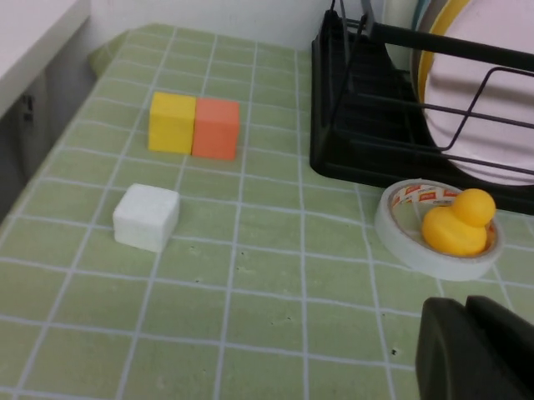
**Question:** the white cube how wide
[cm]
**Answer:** 3.7 centimeters

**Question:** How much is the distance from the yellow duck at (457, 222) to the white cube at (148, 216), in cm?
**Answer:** 20.2 centimeters

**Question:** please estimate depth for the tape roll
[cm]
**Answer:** 33.0 centimeters

